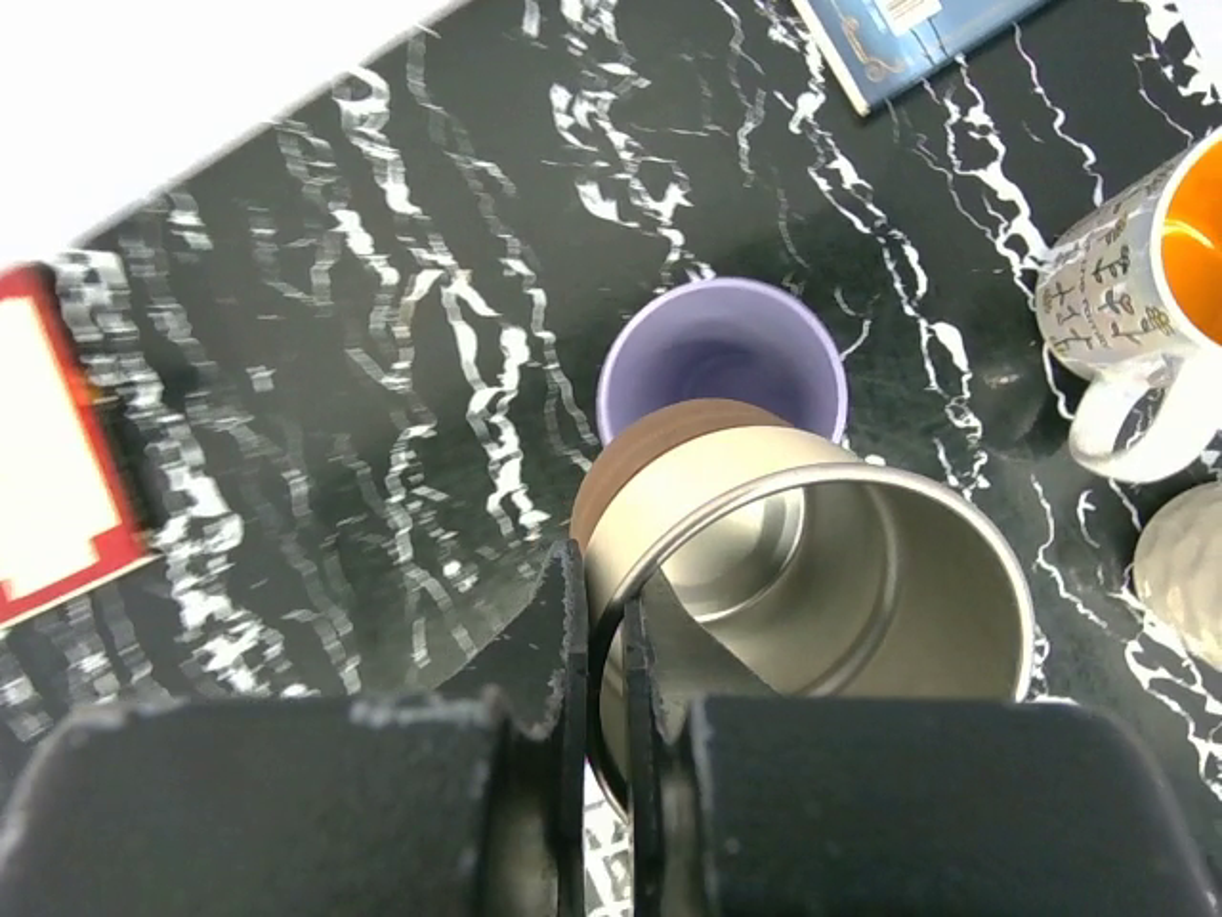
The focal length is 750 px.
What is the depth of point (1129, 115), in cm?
34.8
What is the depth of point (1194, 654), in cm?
35.5
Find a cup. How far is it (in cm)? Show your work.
Location: (1131, 281)
Edges: (1128, 190), (1128, 480)
Span in the image = 480 − 190 = 290 px
True span ≈ 10.8 cm
Depth = focal length × true span / span in the image = 750 × 10.8 / 290 = 27.9 cm
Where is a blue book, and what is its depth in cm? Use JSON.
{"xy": [881, 46], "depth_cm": 35.1}
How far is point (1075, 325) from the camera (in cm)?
31.5
